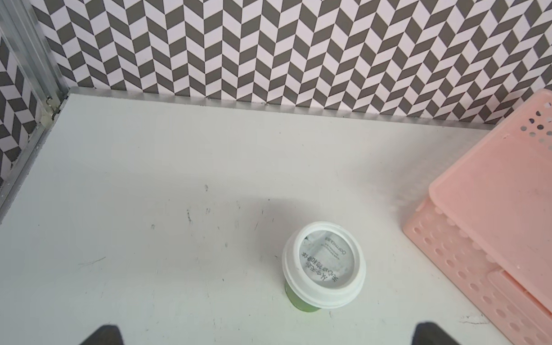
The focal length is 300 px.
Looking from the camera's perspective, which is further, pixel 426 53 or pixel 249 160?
pixel 426 53

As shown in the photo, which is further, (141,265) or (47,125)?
(47,125)

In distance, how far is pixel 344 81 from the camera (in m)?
0.485

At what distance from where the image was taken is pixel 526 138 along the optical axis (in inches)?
20.64

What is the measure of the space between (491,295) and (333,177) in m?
0.200

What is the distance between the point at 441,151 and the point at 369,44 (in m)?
0.197

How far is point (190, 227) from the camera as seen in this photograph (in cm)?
34.5

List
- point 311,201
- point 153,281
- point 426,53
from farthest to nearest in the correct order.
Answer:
1. point 426,53
2. point 311,201
3. point 153,281

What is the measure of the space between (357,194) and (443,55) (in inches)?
9.42

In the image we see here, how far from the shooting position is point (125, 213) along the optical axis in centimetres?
33.9

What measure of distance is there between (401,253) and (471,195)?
15.7 centimetres

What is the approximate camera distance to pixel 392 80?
491 millimetres

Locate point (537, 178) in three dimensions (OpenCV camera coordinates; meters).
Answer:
(0.398, 0.006, 0.503)

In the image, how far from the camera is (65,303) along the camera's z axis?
277 millimetres

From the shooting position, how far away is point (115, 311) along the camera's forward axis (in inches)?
11.10

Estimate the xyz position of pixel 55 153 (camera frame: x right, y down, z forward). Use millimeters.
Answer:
(-288, -23, 368)

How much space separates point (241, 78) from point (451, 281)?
36.9cm

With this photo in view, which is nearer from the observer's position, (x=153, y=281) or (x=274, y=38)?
(x=153, y=281)

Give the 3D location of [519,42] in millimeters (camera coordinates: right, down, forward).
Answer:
(344, -177, 456)

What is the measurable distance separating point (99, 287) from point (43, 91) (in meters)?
0.306

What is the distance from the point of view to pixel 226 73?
0.457 m

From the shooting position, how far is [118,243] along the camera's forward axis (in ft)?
1.045

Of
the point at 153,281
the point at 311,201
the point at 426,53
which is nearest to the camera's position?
the point at 153,281
